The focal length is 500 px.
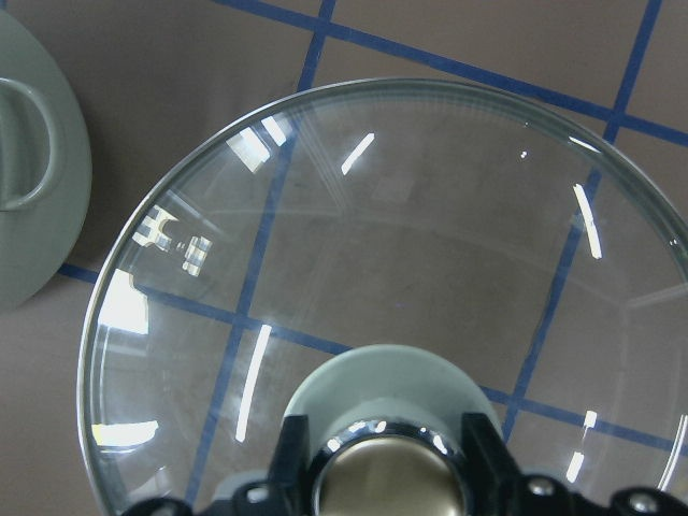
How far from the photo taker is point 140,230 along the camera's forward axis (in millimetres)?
196

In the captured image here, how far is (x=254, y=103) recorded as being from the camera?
1.252 feet

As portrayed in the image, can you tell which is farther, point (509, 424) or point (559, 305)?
point (509, 424)

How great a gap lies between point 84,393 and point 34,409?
28.5 cm

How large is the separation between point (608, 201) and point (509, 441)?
275mm

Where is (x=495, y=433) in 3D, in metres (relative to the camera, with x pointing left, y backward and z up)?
(-0.040, -0.138, -0.050)

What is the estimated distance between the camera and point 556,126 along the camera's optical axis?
0.197 m

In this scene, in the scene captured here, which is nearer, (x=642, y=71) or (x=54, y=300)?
(x=642, y=71)

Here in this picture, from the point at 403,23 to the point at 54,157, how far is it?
25.7cm

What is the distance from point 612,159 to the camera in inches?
7.72

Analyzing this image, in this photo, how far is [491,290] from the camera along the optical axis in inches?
14.13

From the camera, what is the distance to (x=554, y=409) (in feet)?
1.318

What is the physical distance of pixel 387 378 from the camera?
151mm

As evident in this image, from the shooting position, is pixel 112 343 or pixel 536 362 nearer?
pixel 112 343

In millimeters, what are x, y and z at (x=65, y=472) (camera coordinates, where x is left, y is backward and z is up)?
(243, -421, -186)

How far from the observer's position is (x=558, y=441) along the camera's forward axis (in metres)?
0.391

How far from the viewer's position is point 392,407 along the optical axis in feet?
0.459

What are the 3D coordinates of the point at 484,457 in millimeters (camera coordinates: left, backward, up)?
(-34, -128, -52)

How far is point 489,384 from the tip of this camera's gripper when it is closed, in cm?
28.5

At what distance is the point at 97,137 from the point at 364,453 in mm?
357

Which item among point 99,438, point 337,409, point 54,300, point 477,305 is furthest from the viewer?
point 54,300

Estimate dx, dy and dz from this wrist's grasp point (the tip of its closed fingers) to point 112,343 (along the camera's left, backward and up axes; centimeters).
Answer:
(10.7, -4.1, 2.4)

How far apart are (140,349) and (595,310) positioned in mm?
315

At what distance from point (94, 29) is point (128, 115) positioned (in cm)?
6.8

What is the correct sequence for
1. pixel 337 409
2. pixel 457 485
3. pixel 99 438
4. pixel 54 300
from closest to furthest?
pixel 457 485 < pixel 337 409 < pixel 99 438 < pixel 54 300

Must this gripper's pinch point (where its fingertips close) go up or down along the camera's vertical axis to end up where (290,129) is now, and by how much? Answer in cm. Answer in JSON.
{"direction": "up", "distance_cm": 11.2}

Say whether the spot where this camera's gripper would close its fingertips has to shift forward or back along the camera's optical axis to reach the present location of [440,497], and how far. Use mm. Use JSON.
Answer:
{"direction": "back", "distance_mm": 34}
